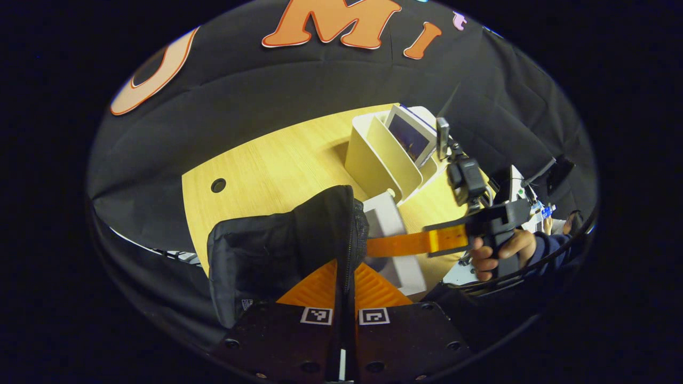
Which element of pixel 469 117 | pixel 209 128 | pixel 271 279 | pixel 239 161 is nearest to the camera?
pixel 271 279

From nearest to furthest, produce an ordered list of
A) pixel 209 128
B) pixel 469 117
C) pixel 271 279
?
pixel 271 279 < pixel 209 128 < pixel 469 117

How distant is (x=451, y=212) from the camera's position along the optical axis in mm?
520

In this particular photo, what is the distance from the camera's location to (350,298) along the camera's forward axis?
83 millimetres

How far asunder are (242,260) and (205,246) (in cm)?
17.7

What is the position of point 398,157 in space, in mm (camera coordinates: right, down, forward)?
(148, -113, 407)

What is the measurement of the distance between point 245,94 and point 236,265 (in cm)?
48.6

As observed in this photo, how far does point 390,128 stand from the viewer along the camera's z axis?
437 mm

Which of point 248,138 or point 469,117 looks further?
point 469,117

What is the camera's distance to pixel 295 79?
375 mm

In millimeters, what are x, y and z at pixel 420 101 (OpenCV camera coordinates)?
(500, -678, 832)

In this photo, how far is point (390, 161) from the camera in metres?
0.439

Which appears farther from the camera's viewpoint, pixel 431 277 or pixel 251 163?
pixel 251 163

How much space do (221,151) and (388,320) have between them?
2.262 feet

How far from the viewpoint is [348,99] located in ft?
1.974

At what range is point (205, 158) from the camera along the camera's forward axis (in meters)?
0.472

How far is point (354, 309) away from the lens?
0.239 feet

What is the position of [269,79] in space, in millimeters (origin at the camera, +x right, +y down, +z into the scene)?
(-190, -352, 324)

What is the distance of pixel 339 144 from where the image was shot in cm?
60.0

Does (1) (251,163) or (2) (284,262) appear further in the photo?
(1) (251,163)

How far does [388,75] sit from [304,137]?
1.551ft

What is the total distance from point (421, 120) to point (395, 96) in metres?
0.529

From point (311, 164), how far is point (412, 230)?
1.281 feet
